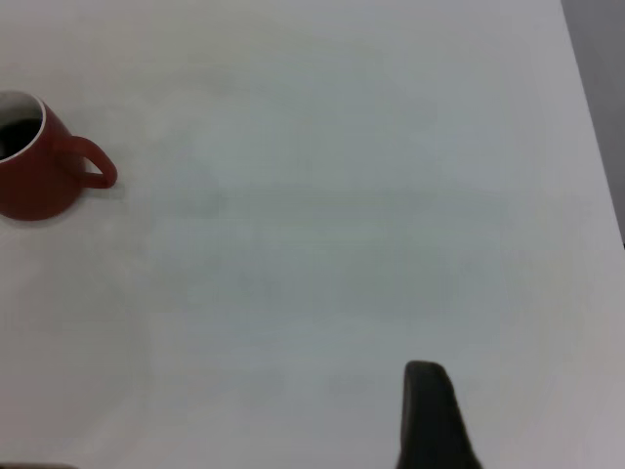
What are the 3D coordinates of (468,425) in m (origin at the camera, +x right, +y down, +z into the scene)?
(0.122, 0.141, 0.453)

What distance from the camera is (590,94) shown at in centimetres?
74.3

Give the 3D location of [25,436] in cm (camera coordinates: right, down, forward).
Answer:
(-21.2, 14.8, 45.2)

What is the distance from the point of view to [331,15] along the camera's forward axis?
66.1 centimetres

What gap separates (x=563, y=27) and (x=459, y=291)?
1.132ft

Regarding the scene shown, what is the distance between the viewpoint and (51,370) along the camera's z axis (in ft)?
1.558

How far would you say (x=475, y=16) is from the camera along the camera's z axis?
660 millimetres

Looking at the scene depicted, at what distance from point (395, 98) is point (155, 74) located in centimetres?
24.9

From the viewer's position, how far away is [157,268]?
0.517 m

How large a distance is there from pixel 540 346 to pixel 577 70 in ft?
1.020

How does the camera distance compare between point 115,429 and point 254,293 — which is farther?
point 254,293

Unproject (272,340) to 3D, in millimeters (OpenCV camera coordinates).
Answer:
(-28, 83, 485)

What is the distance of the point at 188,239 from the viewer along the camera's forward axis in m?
0.530

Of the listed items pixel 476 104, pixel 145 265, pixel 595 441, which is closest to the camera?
pixel 595 441

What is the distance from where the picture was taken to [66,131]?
0.514 m

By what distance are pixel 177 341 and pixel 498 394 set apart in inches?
10.15

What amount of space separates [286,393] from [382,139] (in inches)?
10.36

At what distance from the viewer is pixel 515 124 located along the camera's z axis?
588mm

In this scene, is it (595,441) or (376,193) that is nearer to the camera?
(595,441)

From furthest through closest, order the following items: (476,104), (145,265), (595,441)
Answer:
(476,104) → (145,265) → (595,441)

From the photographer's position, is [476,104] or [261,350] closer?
[261,350]

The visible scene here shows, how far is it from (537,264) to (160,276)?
32.6cm

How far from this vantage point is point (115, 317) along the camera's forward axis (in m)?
0.496
